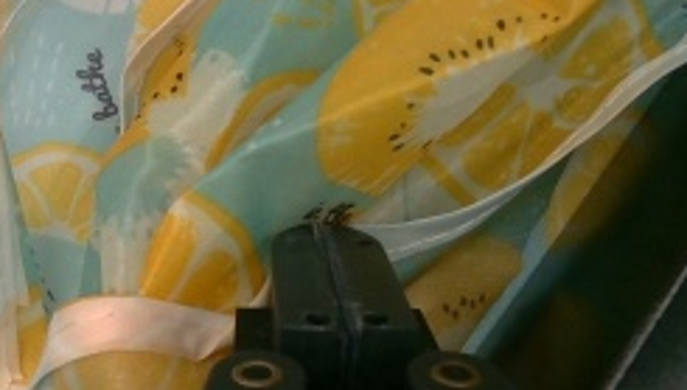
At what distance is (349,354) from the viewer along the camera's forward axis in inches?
3.13

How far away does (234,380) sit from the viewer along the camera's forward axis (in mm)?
70

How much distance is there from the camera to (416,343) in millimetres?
81

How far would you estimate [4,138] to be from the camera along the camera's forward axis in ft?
0.345

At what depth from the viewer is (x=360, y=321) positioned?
8.0cm

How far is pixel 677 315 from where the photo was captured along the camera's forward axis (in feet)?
0.440

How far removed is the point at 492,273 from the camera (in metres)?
0.113

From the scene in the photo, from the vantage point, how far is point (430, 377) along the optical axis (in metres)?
0.073

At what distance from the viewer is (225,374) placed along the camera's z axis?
2.79 inches
